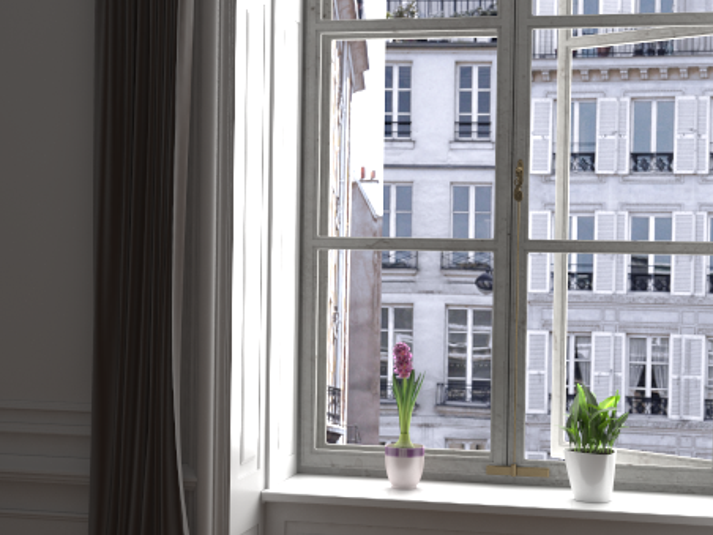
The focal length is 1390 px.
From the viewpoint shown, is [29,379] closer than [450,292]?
Yes

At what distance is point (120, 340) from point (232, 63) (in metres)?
0.88

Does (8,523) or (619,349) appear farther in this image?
(619,349)

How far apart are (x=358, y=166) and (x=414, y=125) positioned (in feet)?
1.22

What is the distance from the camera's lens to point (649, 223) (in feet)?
24.0

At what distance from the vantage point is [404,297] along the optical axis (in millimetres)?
7549

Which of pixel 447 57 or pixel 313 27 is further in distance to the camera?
pixel 447 57

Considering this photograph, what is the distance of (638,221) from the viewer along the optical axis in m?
7.33

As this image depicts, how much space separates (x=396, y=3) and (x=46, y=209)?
3684 millimetres

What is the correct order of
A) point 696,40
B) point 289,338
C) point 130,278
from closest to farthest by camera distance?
point 130,278
point 289,338
point 696,40

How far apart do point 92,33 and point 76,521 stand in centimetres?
148

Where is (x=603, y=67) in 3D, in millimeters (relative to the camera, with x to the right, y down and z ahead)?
(1308, -1061, 7376)

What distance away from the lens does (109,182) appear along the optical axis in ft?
13.5

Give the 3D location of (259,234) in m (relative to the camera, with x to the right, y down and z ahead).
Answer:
(-0.30, -0.10, 4.38)

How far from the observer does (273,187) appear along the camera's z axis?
446cm

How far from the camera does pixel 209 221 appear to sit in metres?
4.09

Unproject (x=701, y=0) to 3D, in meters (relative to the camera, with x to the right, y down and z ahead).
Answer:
(1.79, -1.38, 7.23)

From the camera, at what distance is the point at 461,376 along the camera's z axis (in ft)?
24.7

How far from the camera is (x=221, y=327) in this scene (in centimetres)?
412

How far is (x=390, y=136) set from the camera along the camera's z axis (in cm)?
754

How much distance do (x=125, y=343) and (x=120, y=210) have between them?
0.39 metres

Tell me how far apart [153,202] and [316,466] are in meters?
1.18

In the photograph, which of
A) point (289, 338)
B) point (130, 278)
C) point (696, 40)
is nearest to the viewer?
point (130, 278)
